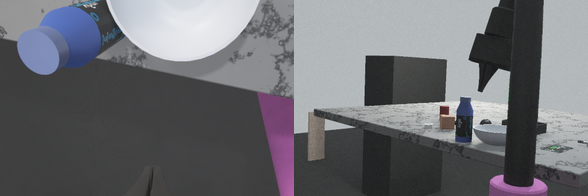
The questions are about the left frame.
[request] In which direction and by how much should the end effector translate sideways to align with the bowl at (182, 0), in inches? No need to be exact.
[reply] right 1 inch
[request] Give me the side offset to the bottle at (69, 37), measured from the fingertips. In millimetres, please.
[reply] left 60 millimetres
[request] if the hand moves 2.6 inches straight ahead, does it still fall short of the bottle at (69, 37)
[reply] nope
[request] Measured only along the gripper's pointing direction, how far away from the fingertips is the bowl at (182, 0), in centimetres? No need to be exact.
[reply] 12 centimetres
